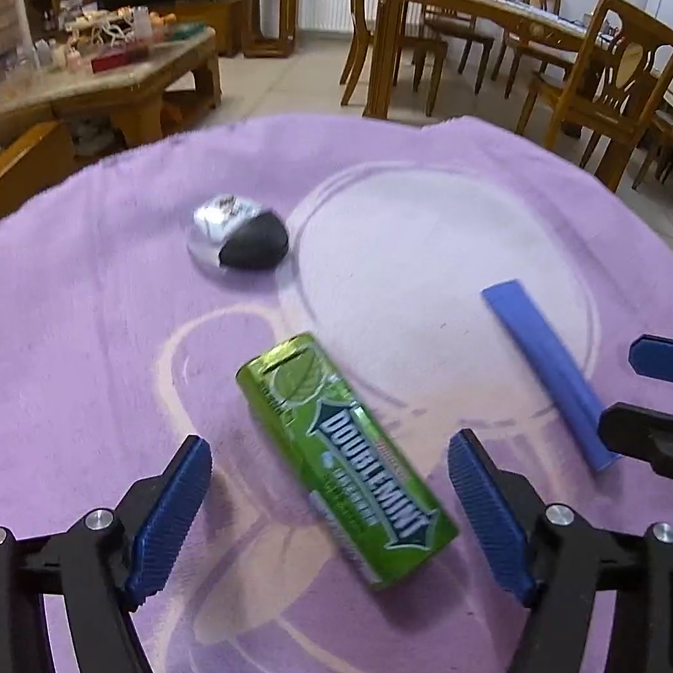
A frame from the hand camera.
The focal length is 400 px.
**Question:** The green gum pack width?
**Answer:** 2.8 cm

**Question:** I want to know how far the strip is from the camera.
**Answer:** 14.5 cm

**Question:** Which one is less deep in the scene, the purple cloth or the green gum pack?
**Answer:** The green gum pack

